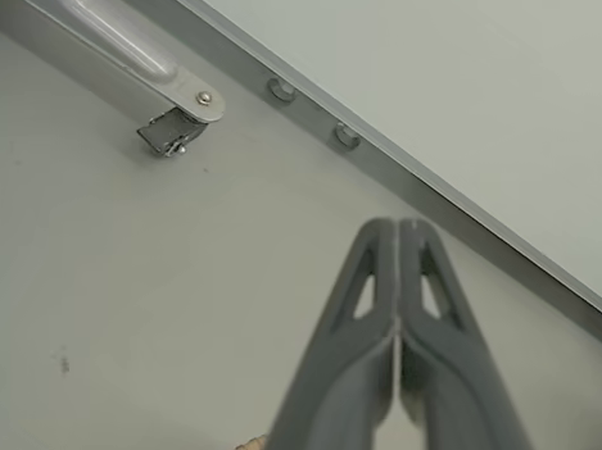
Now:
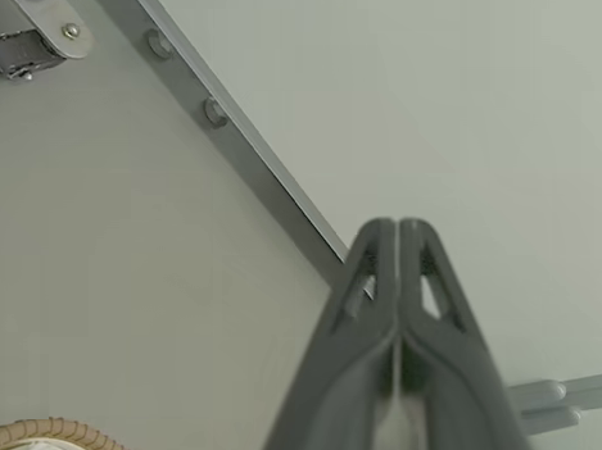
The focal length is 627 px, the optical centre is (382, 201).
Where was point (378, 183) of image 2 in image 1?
[517, 153]
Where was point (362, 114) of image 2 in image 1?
[482, 90]
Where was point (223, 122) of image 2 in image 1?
[357, 142]
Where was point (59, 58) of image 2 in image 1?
[201, 125]
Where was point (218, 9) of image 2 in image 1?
[321, 37]
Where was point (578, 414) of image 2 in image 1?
out of view
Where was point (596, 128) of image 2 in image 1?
out of view
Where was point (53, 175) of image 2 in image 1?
[223, 228]
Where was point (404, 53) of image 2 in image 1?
[506, 16]
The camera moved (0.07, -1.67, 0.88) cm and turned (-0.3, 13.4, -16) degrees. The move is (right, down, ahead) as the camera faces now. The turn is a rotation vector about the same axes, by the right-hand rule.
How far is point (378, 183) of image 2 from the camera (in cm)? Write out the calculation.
Match in image 1: (517, 153)
Lens distortion: small
Without the rotation = (517, 153) rotated by (0.3, -13.4, 16) degrees = (378, 169)
Shift in y = 169 - 183 = -14 px
Pixels from centre = 169 - 201 = -32 px
Depth = (focal length * move down - pixels from centre * move ahead) / shift = (627 * (-1.67) - (-32) * 0.88) / (-14) = (-1047.09 - (-28.16)) / (-14) = -1018.93 / (-14) = 72.8 cm
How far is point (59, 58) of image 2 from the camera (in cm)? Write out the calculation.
Match in image 1: (201, 125)
Lens distortion: small
Without the rotation = (201, 125) rotated by (0.3, -13.4, 16) degrees = (62, 41)
Shift in y = 41 - 58 = -17 px
Pixels from centre = 41 - 201 = -160 px
Depth = (focal length * move down - pixels from centre * move ahead) / shift = (627 * (-1.67) - (-160) * 0.88) / (-17) = (-1047.09 - (-140.8)) / (-17) = -906.29 / (-17) = 53.3 cm
